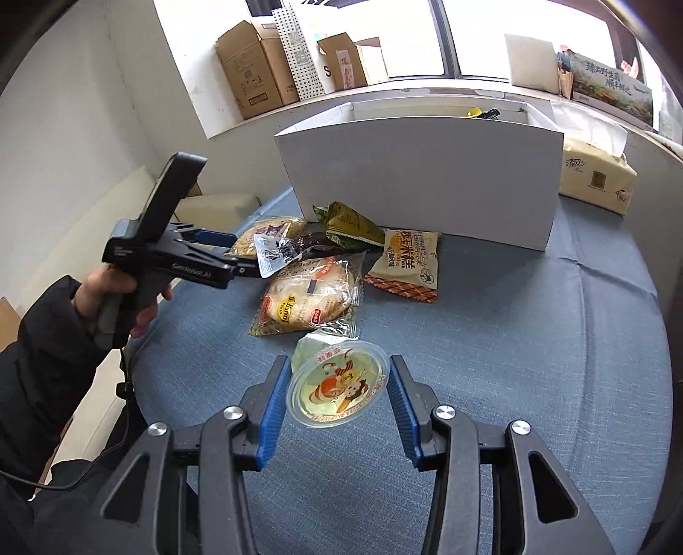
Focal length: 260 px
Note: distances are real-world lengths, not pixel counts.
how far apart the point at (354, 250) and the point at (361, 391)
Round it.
6in.
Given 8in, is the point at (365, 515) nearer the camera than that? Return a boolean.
True
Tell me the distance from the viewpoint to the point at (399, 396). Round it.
4in.
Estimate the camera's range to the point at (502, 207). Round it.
8in.
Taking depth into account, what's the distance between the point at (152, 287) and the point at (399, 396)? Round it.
9in.
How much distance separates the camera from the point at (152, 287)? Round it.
8in.
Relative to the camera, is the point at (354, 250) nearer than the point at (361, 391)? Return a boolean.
False
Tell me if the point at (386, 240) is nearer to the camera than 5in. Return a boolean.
False
